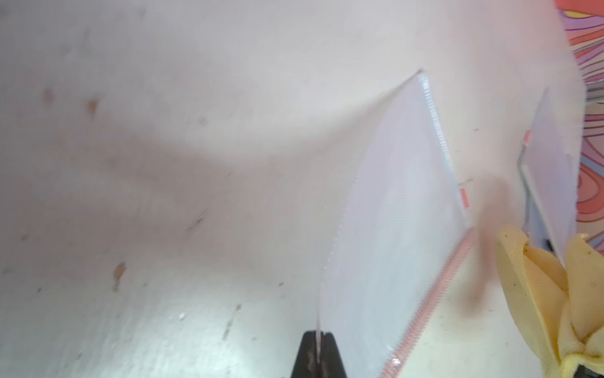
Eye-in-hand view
Query: What's the distance from my viewpoint to the surface at x=490, y=374?
Result: Approx. 32.3 centimetres
Query: I'd like to know which is nearer the camera: the surface at x=181, y=269 or the surface at x=365, y=77.
Result: The surface at x=181, y=269
Query: Is the surface at x=169, y=339 less than 20 centimetres from the camera?
Result: Yes
Query: Which of the surface at x=556, y=27 and the surface at x=539, y=305 is at the greater distance from the camera?
Result: The surface at x=556, y=27
Query: What's the straight distance from the surface at x=459, y=366 over to the surface at x=169, y=339?
Result: Approx. 29.9 centimetres
Query: How far is the surface at x=365, y=77 located from the surface at x=490, y=374?
Result: Approx. 37.9 centimetres
Query: Quick one: depth of the surface at x=459, y=366?
Result: Approx. 27.6 centimetres
